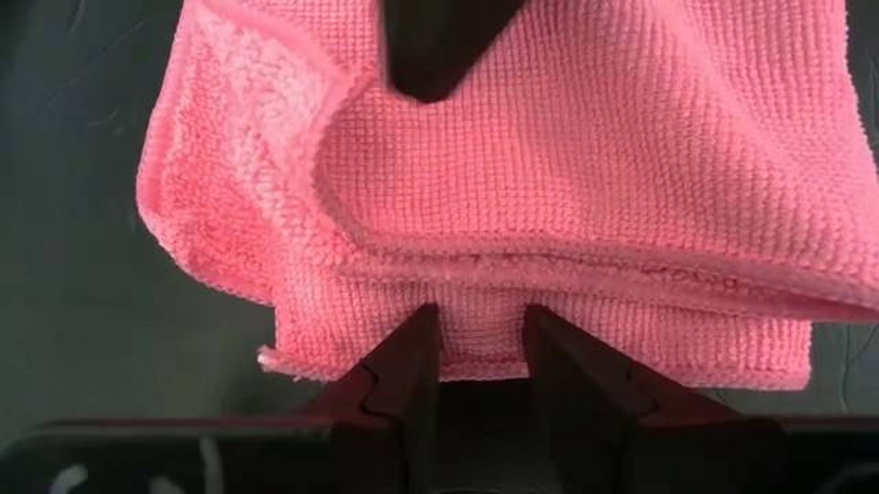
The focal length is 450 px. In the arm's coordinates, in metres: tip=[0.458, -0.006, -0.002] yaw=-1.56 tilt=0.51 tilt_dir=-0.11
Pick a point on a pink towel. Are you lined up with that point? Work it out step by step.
Pink towel: at (629, 185)
Spot straight below the gripper: (482, 328)
Error right in the image ≈ 0.032 m
Error up in the image ≈ 0.033 m
Image right, in the arm's axes = (cos(yaw), sin(yaw)) = (cos(-1.56), sin(-1.56)) = (0.011, -1.000)
Image up, in the arm's axes = (-sin(yaw), cos(yaw)) = (1.000, 0.011)
Move = error right × image right + error up × image up = 0.032 × (0.011, -1.000) + 0.033 × (1.000, 0.011) = (0.033, -0.032) m
Goal = tip + move = (0.458, -0.006) + (0.033, -0.032) = (0.491, -0.038) m
Distance to move = √(0.033² + (-0.032)²) = 0.046 m
Lined up (within 0.02 m)? 0.046 ≥ 0.02, so no
